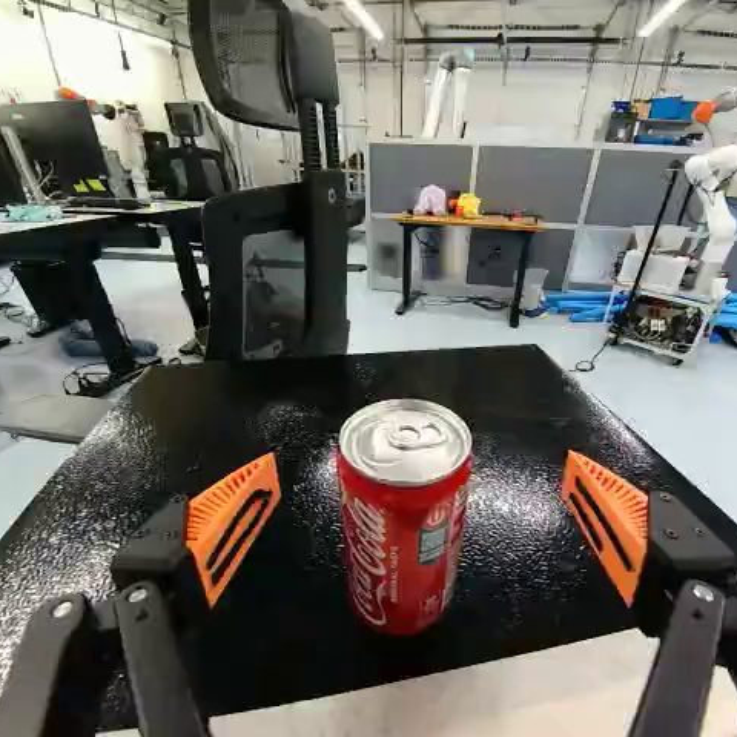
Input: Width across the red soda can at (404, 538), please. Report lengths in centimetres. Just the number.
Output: 5.2
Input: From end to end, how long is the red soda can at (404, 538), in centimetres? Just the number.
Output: 11.5
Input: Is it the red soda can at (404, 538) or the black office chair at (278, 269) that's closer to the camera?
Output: red soda can
